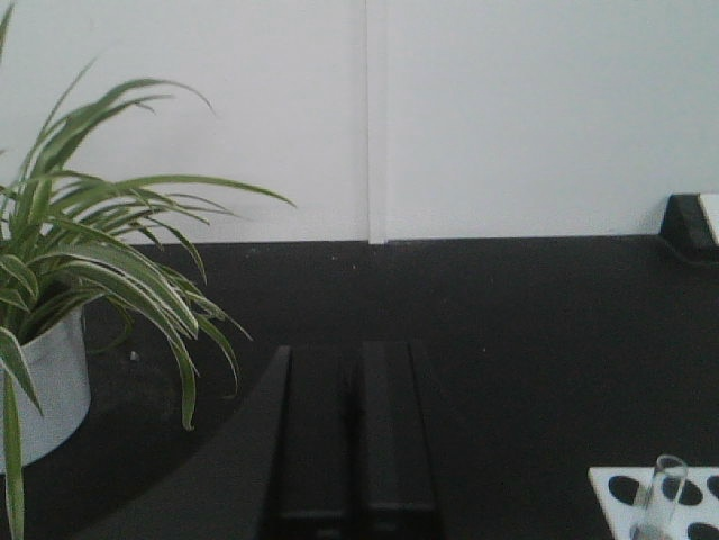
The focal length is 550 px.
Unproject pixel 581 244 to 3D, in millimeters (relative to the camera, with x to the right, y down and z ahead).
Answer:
(346, -3, 827)

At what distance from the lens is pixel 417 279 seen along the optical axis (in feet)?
2.470

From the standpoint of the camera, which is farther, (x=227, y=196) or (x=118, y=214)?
(x=227, y=196)

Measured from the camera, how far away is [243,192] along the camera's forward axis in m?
0.823

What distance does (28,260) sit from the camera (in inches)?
17.03

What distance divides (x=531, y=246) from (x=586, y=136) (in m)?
0.171

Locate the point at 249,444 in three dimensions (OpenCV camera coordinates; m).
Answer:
(-0.014, 0.029, 0.082)

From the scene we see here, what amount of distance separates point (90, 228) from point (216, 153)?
0.380m

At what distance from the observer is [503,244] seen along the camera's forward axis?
83.2 cm

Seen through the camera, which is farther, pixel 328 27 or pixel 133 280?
pixel 328 27

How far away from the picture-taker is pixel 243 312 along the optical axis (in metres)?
0.695

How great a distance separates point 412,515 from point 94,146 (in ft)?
2.708

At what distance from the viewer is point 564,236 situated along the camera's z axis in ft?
2.791

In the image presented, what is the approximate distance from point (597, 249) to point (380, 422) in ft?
2.659

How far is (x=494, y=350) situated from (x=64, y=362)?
16.91 inches

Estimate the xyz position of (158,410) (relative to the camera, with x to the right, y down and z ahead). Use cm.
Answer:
(-18.6, 16.1, 55.1)

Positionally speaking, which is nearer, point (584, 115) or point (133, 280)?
point (133, 280)

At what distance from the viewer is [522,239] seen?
2.775ft

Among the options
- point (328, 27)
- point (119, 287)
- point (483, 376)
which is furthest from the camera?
point (328, 27)

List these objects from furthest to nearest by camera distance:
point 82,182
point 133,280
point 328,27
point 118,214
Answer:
point 328,27 > point 118,214 > point 82,182 > point 133,280

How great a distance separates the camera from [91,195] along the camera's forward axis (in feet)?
1.422

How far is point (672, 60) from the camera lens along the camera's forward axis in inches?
28.80

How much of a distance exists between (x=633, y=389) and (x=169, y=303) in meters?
0.452
